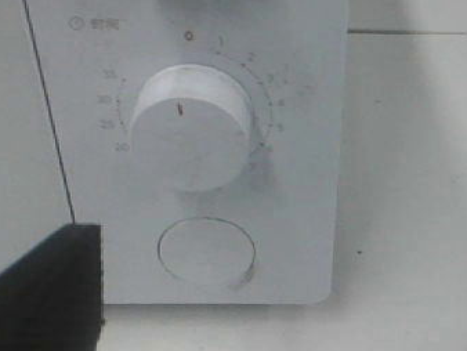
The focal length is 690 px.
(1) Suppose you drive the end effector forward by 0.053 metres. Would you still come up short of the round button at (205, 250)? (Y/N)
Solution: Y
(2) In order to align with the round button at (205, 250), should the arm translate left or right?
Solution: left
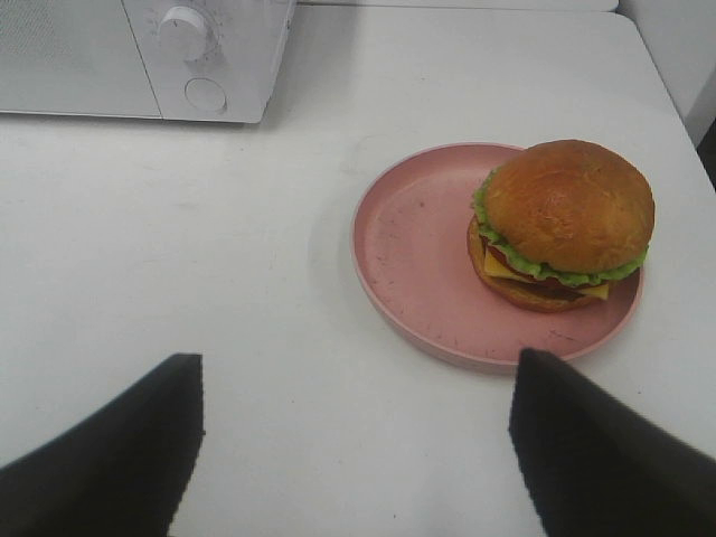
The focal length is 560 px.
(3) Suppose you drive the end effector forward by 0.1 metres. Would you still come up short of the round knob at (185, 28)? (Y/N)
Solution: Y
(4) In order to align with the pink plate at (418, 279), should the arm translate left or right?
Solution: right
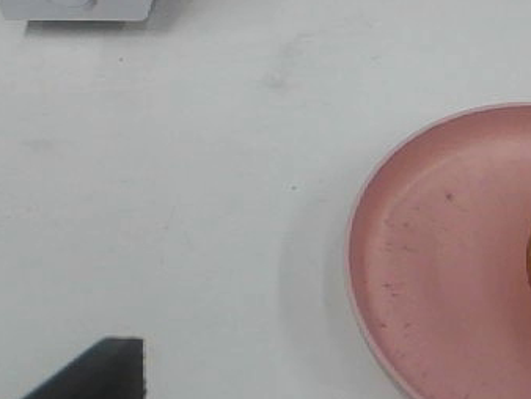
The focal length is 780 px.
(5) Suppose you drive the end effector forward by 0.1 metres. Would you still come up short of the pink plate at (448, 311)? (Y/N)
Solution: Y
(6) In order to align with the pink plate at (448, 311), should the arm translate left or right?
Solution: right
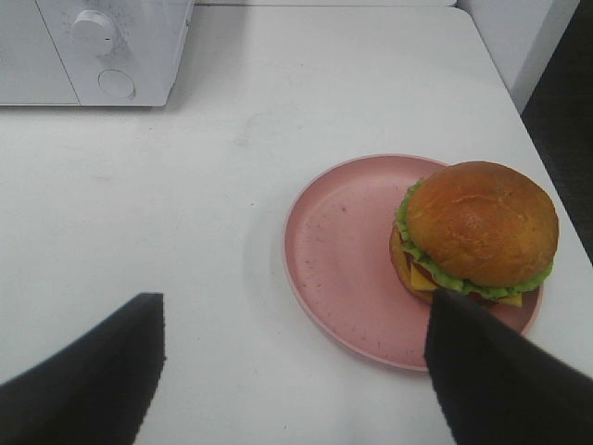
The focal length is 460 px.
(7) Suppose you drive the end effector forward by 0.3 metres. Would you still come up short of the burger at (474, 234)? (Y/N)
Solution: N
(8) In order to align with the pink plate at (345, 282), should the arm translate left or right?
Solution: right
